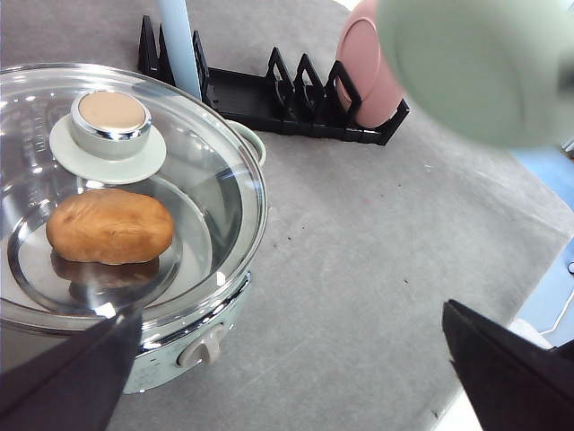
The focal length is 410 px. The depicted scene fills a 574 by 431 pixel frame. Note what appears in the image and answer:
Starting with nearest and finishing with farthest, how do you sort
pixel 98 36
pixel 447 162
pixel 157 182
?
pixel 157 182 → pixel 98 36 → pixel 447 162

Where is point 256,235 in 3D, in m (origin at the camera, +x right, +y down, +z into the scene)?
(-0.034, 0.016, 0.320)

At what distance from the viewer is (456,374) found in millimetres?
97

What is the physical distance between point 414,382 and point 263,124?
0.402 metres

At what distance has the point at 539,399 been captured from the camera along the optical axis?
0.250 ft

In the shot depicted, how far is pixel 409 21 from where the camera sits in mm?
302

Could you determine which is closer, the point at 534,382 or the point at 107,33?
the point at 534,382

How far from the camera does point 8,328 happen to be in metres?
0.214

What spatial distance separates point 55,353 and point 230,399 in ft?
1.027

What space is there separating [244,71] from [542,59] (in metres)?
0.533

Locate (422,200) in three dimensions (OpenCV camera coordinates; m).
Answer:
(0.203, -0.023, 0.666)

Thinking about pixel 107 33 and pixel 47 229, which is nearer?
pixel 47 229

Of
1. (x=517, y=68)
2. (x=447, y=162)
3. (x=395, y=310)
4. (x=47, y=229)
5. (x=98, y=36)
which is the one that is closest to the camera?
(x=517, y=68)

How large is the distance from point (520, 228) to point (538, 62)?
0.532m

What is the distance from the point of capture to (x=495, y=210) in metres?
0.731

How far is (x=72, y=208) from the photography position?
32.2 centimetres

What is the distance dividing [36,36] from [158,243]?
42.8 cm

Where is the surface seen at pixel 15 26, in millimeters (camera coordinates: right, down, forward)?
(-392, -261, 562)

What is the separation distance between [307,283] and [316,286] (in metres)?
0.012

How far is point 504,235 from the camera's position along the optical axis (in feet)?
2.263

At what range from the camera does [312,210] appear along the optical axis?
55.5cm

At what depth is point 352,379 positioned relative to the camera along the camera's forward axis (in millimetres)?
419
